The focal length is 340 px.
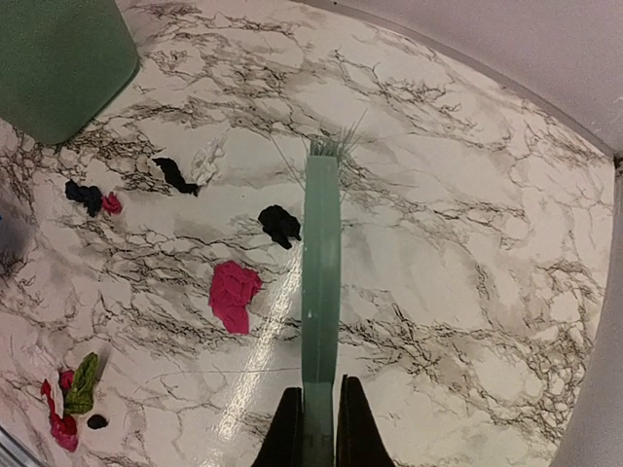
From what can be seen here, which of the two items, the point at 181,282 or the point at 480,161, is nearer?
the point at 181,282

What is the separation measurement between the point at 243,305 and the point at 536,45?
47.8 cm

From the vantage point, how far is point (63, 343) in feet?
0.978

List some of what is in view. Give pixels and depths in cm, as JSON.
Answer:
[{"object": "brush", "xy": [320, 264], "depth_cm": 8.3}]

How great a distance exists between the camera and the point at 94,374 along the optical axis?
0.899ft

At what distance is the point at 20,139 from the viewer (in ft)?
1.151

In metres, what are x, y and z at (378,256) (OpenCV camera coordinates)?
(0.074, 0.025, 0.328)

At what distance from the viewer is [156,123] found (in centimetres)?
35.4

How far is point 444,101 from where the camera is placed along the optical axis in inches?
14.56

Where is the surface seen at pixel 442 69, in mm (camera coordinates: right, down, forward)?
(183, -212, 381)

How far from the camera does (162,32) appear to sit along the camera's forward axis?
387 millimetres

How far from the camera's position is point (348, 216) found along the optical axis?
336 millimetres

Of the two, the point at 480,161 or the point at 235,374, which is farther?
the point at 480,161

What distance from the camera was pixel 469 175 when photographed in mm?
350

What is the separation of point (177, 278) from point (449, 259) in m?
0.279

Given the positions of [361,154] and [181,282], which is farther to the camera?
[361,154]

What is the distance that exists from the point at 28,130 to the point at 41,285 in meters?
0.185

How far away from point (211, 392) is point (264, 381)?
5.4 cm
